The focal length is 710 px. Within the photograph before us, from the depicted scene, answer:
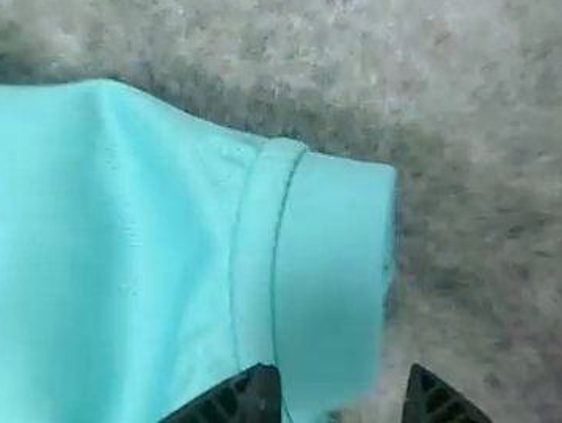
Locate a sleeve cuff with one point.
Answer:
(335, 274)

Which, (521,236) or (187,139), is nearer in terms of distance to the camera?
(187,139)

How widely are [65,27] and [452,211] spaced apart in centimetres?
10.0

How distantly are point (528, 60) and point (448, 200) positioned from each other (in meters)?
0.040

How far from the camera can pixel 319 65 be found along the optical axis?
0.173 m

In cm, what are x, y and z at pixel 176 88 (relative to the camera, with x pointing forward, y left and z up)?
(17.1, 2.4, 2.8)

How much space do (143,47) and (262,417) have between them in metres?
0.094

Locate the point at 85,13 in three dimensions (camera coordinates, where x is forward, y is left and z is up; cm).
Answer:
(17.1, 4.4, 4.5)

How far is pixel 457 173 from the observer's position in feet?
0.569

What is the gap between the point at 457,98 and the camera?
0.570ft

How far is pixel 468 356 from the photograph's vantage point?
0.173m

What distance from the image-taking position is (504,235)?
17.4cm

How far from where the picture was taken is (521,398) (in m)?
0.173

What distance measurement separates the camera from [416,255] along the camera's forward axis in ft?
0.567

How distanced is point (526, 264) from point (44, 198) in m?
0.114

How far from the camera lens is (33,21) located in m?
0.170

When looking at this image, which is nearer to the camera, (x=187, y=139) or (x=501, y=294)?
(x=187, y=139)
